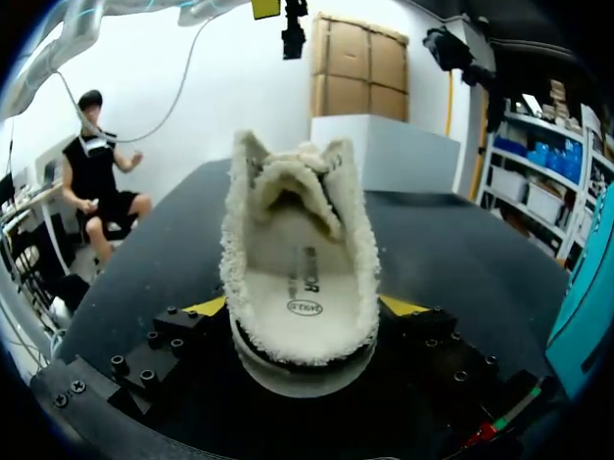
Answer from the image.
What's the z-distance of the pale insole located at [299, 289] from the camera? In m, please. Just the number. 0.111
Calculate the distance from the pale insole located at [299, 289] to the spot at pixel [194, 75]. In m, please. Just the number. 1.705
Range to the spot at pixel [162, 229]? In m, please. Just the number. 0.207
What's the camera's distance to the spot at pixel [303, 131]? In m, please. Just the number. 1.430
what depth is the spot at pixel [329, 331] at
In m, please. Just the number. 0.083
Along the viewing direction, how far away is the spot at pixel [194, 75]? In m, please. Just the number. 1.043
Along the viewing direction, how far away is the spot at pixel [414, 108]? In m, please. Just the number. 1.368
